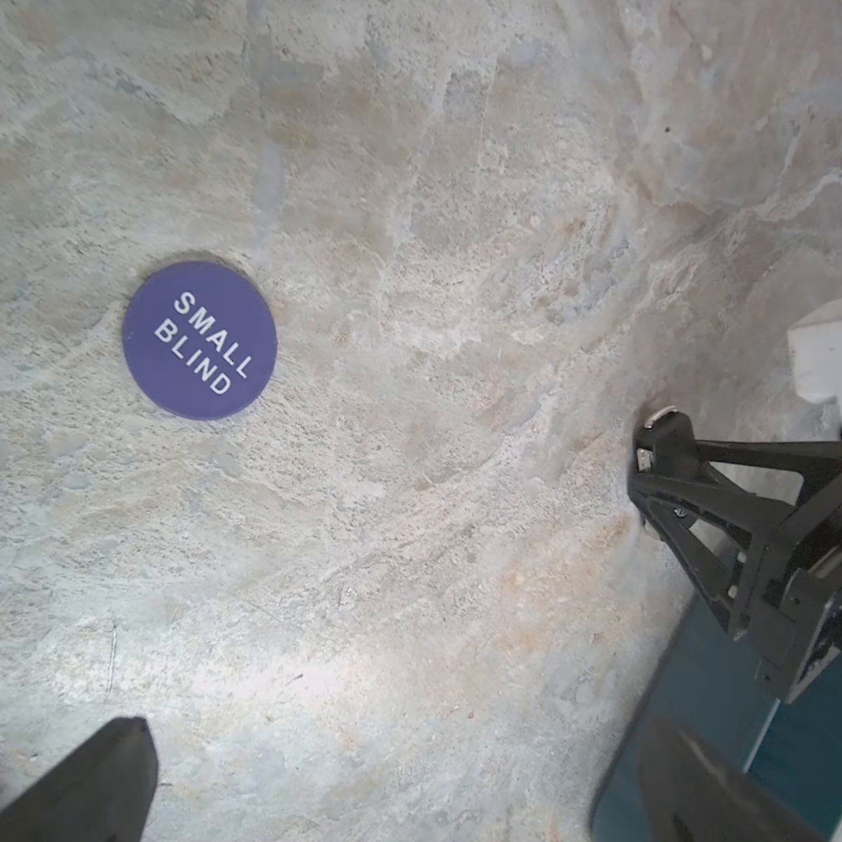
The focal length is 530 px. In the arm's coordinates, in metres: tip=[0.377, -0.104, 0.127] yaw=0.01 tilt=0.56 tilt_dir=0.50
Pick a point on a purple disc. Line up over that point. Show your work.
Purple disc: at (198, 341)
Spot straight below the gripper: (251, 522)
Offset right in the image ≈ -0.014 m
Offset up in the image ≈ 0.060 m
Image right, in the arm's axes = (cos(yaw), sin(yaw)) = (cos(0.01), sin(0.01)) = (1.000, 0.010)
Image up, in the arm's axes = (-sin(yaw), cos(yaw)) = (-0.010, 1.000)
Move = offset right × image right + offset up × image up = -0.014 × (1.000, 0.010) + 0.060 × (-0.010, 1.000) = (-0.015, 0.060) m
New position = tip + move = (0.377, -0.104) + (-0.015, 0.060) = (0.362, -0.044) m
Length of the move = √((-0.015)² + 0.060²) = 0.062 m
Lined up before the move (within 0.02 m)? 0.062 ≥ 0.02, so no
